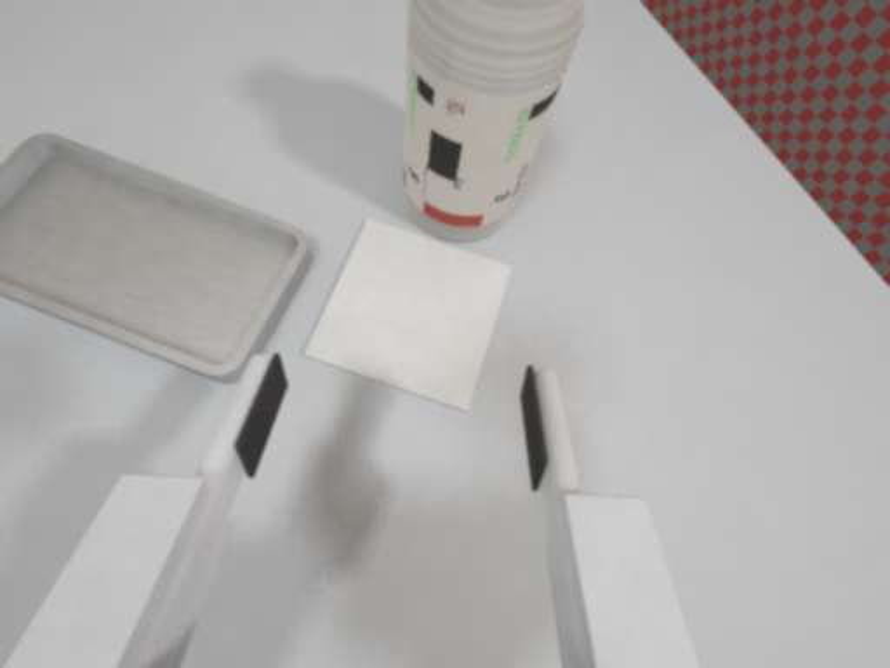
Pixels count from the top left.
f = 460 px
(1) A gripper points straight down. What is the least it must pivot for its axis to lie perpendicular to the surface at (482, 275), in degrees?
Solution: ~0°
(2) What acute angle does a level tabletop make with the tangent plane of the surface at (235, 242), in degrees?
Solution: ~0°
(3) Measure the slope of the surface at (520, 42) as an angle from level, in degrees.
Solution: ~61°
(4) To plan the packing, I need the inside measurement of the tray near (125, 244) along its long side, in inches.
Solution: ~5.5 inches
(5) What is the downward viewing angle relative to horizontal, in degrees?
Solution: ~69°
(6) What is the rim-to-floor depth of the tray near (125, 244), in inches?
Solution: ~0.4 inches
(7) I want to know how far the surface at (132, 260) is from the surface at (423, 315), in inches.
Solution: ~5.5 inches
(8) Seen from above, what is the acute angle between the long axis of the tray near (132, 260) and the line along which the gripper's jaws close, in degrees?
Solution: ~18°
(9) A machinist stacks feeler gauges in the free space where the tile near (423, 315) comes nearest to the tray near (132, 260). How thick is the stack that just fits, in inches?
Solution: ~0.7 inches
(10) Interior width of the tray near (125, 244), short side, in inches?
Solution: ~2.8 inches
